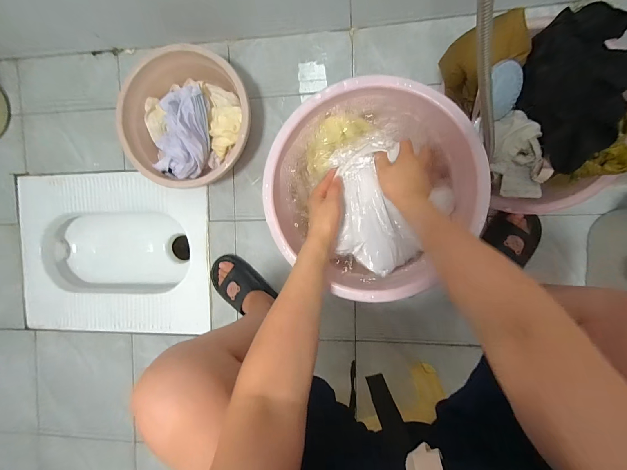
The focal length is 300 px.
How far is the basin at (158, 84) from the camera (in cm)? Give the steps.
Edges: (183, 44), (183, 188)
True span ≈ 33.3 cm
Apparent span = 188 - 44 = 144 px
Distance = focal length * true span / apparent span = 300 * 33.3 / 144 = 69.4 cm
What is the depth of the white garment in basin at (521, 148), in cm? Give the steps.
Edges: (511, 110), (537, 198)
True span ≈ 16.6 cm
Apparent span = sqrt((537 - 511)^2 + (198 - 110)^2) = 92 px
Distance = focal length * true span / apparent span = 300 * 16.6 / 92 = 54.1 cm
